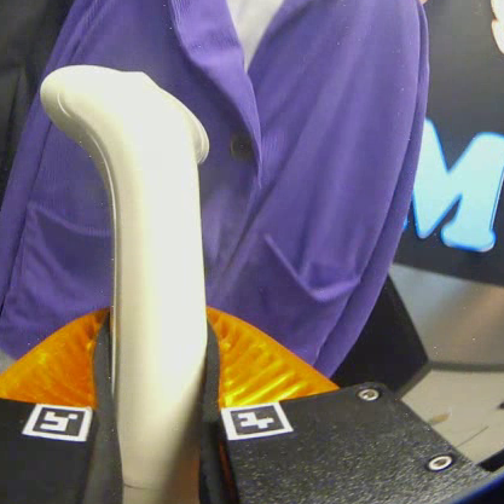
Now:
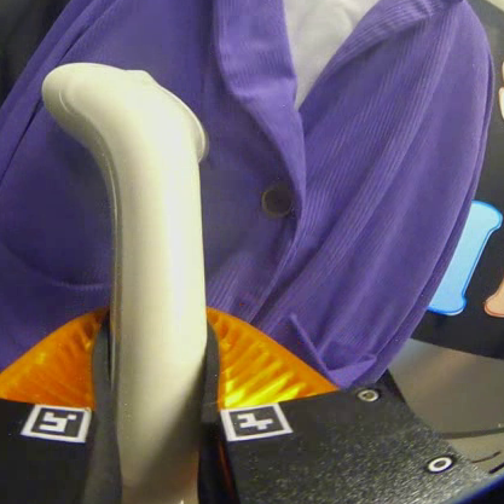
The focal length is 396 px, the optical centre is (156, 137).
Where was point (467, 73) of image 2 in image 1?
[394, 20]
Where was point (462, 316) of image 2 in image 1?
[495, 251]
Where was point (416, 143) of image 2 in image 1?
[352, 86]
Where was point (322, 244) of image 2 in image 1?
[280, 175]
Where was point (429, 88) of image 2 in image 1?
[356, 40]
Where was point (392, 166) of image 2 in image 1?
[330, 107]
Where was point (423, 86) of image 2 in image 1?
[350, 39]
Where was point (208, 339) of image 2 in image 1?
on the gripper
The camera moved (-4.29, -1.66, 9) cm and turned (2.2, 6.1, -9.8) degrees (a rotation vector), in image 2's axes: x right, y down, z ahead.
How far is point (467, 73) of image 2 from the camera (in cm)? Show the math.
Same point in image 1: (394, 20)
Lens distortion: too large to triangulate
Depth by eye ≈ 24.3 cm
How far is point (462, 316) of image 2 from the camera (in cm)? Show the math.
Same point in image 1: (495, 251)
Lens distortion: too large to triangulate
Depth by eye ≈ 63.9 cm
